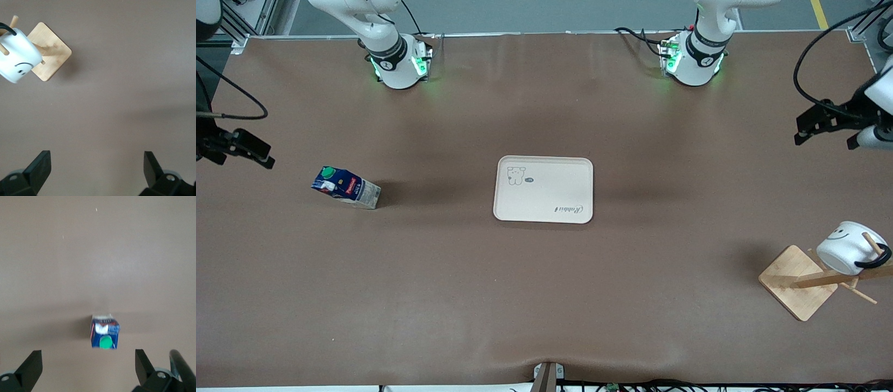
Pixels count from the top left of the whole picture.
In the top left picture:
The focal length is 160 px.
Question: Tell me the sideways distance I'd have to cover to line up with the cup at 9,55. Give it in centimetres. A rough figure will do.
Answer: Just about 18 centimetres to the left.

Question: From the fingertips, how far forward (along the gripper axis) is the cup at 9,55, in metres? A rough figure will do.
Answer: Around 0.15 metres forward.

